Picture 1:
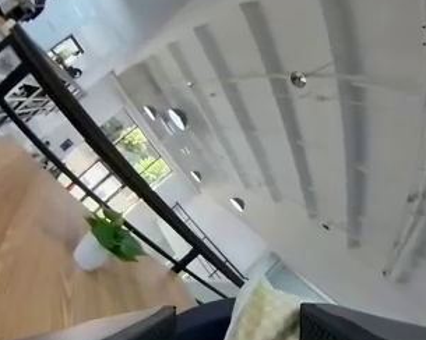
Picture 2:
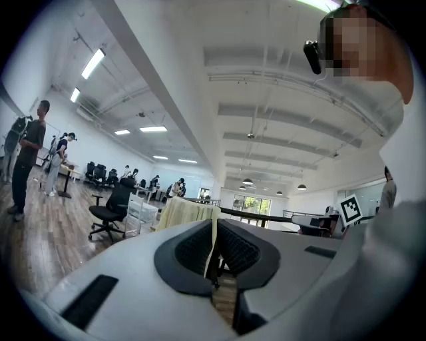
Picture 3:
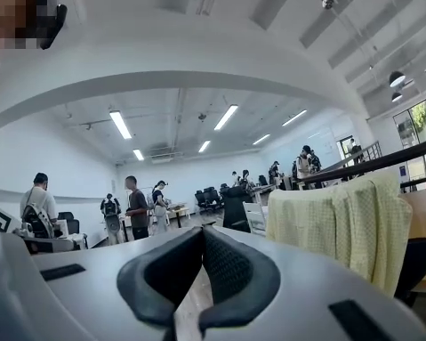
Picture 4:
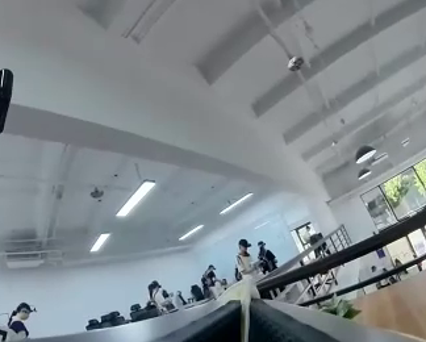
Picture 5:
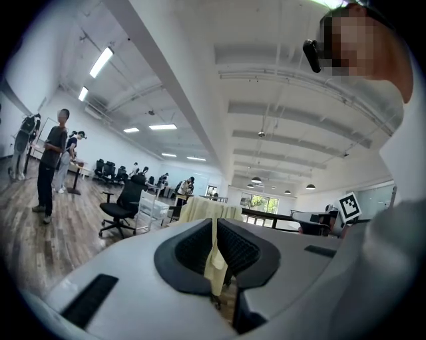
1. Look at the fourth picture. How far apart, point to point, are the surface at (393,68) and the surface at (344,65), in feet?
4.9
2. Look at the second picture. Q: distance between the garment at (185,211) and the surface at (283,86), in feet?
8.8
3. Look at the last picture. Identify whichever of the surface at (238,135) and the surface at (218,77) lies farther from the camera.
surface at (238,135)
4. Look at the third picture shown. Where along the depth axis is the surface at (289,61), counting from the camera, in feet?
5.6
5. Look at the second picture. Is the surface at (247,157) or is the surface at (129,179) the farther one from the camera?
surface at (247,157)
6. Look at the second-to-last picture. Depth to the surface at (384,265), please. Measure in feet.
16.7
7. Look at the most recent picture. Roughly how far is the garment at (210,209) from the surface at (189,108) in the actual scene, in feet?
4.4
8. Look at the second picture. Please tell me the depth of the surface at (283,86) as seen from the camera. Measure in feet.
4.8
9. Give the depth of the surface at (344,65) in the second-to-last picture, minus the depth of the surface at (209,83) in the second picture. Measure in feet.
4.4
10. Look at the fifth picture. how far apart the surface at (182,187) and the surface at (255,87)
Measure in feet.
12.7
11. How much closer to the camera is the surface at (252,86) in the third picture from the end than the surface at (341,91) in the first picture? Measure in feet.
3.6
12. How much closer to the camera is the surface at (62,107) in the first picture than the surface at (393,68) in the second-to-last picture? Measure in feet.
8.1
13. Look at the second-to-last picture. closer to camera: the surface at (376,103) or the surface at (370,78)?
surface at (370,78)
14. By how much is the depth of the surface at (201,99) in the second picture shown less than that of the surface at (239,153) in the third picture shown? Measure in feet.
16.0
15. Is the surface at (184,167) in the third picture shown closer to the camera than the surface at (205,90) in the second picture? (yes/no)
no
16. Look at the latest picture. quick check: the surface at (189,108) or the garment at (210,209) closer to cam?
garment at (210,209)
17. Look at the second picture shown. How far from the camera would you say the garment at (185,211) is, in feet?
1.7
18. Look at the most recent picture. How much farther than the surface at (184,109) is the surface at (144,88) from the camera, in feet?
2.9
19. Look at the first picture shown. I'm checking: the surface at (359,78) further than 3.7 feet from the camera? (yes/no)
yes
